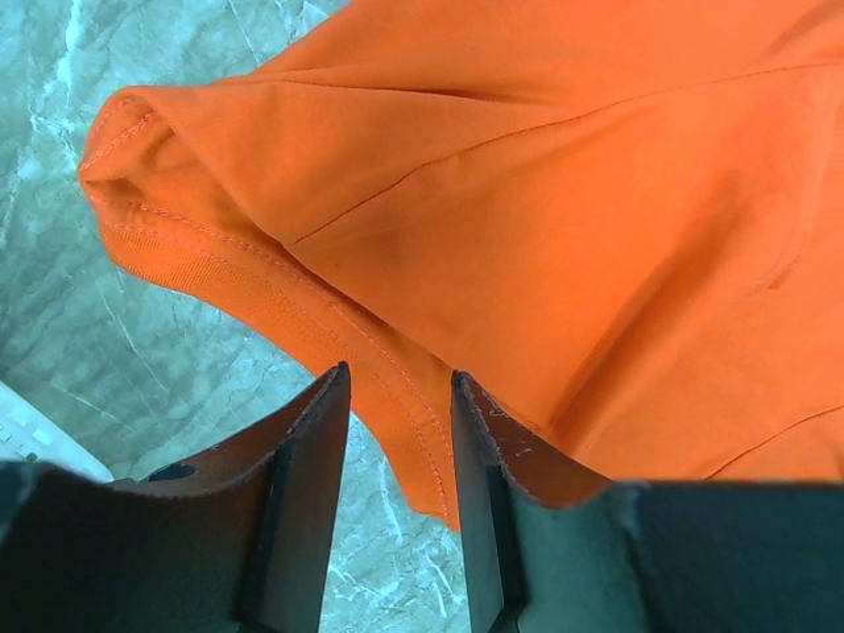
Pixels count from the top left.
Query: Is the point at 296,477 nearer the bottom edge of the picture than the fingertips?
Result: yes
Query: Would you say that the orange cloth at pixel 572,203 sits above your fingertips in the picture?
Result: yes
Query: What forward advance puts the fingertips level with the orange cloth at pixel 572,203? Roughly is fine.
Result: around 8 cm
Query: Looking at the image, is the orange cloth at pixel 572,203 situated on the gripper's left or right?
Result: right
